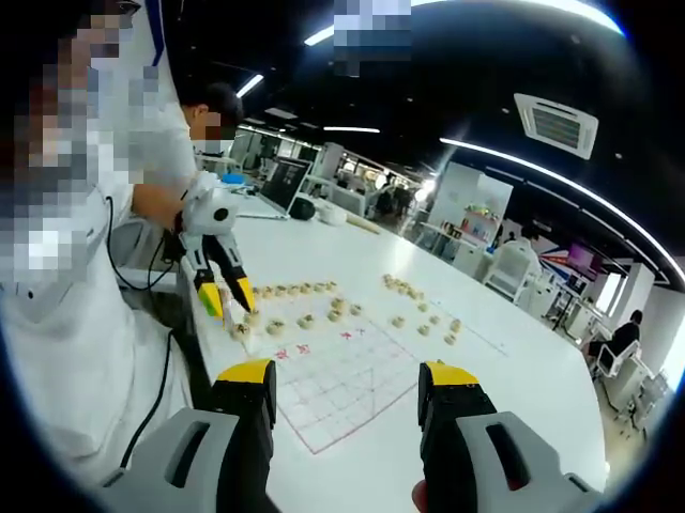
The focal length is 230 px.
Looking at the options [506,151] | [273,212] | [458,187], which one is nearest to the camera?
[273,212]

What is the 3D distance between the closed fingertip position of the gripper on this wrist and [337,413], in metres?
0.16

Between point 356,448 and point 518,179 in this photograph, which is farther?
point 518,179

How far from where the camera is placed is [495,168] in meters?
4.15

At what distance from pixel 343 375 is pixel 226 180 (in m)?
1.51

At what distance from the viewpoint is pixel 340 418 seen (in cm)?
21.7

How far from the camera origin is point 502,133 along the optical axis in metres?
2.45

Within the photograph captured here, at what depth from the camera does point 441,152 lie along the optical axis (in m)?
4.56

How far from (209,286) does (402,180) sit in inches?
209.54

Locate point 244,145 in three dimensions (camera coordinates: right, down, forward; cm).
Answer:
(-250.1, -285.8, 468.3)

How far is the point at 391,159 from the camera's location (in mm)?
5066

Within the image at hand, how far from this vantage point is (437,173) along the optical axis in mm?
4705

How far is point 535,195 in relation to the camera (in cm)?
383.8

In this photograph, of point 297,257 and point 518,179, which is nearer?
point 297,257

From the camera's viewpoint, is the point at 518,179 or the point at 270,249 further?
the point at 518,179

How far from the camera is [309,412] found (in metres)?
0.21

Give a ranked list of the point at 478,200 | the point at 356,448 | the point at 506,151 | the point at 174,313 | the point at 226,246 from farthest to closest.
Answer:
the point at 478,200, the point at 506,151, the point at 174,313, the point at 226,246, the point at 356,448

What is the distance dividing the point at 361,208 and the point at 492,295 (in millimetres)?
1163

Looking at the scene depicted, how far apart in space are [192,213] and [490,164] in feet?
18.44

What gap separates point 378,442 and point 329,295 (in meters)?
0.32

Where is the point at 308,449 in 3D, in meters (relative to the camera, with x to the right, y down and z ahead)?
(-0.037, 0.190, 0.168)

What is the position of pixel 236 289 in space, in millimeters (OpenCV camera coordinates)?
(-153, 39, 289)

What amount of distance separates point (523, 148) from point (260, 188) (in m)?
3.85

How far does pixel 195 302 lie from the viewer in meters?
0.30

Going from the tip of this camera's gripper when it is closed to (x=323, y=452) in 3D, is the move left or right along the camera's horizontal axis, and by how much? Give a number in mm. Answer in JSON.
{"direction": "left", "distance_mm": 34}

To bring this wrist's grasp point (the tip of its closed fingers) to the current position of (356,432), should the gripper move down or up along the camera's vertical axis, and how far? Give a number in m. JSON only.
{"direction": "down", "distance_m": 0.139}

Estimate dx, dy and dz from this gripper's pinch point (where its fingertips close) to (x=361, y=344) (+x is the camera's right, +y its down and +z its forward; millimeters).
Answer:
(14, 84, 233)
